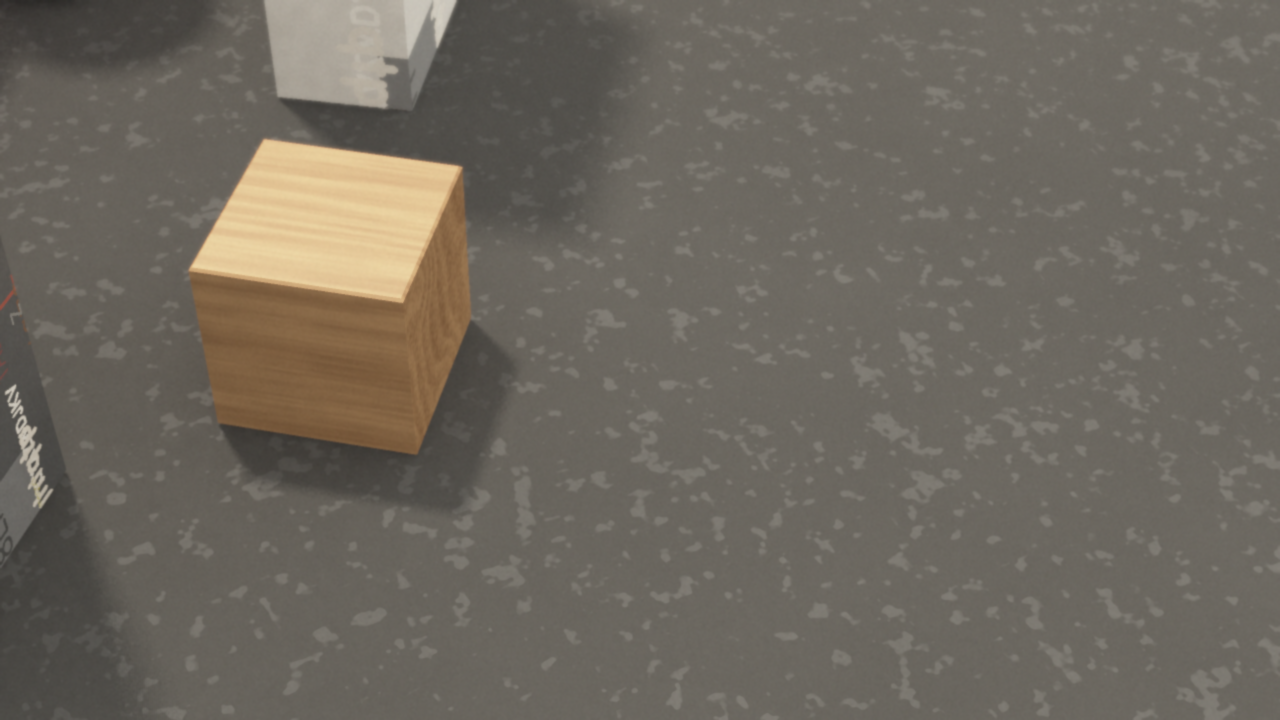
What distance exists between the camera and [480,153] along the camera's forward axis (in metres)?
0.485

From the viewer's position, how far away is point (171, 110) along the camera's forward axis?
19.54 inches

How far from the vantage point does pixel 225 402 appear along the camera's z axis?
0.407 meters

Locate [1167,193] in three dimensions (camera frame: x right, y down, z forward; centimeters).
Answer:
(13.5, -4.2, 47.9)

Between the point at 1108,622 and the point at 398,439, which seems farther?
the point at 398,439

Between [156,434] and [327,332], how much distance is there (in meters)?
0.053

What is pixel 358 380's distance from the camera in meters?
0.394

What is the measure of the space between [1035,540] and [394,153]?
0.641ft

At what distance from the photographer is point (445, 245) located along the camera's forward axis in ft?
1.325

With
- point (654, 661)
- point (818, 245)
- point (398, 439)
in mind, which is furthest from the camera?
point (818, 245)

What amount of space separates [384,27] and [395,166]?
0.085 metres

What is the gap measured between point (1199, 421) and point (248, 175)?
0.711 feet

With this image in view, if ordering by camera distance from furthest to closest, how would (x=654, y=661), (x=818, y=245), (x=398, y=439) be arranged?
(x=818, y=245), (x=398, y=439), (x=654, y=661)

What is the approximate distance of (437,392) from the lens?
1.367 feet

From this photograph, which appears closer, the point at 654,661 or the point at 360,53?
the point at 654,661

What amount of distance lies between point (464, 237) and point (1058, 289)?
5.65 inches

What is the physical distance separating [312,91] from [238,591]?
6.59 inches

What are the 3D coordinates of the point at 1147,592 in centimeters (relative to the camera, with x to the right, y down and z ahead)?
(10.4, 4.8, 38.3)

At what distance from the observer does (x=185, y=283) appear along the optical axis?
0.447 metres

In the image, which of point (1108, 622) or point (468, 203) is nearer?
point (1108, 622)

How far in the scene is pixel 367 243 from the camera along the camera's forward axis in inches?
15.29

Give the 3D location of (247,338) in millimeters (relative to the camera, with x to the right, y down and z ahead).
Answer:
(-82, -4, 392)

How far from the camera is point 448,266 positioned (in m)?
0.409
